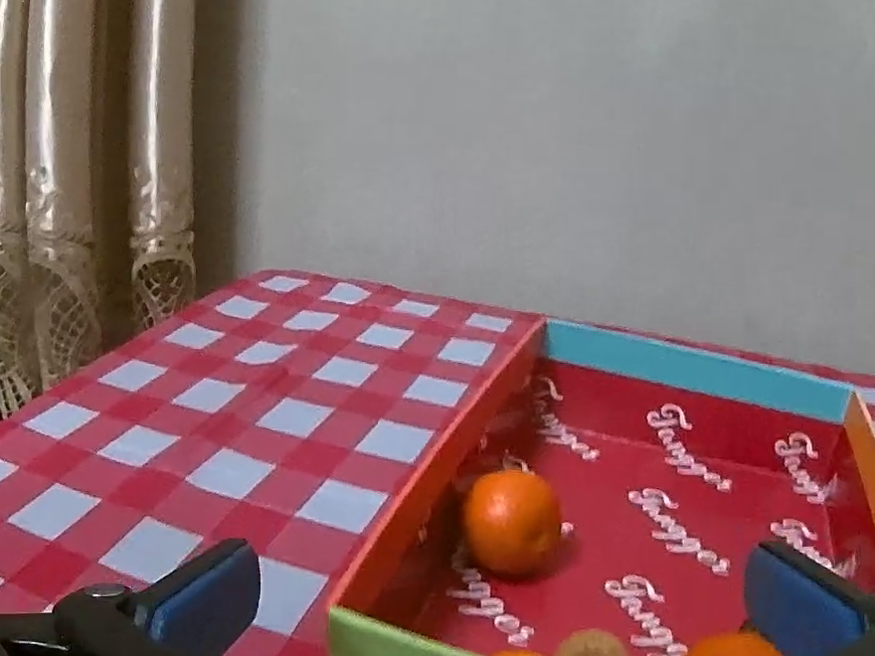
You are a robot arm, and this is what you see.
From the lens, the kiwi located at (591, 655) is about 8.1 inches away.
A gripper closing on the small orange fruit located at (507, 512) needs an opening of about 1.4 inches.
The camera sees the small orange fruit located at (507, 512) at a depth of 9.9 inches.
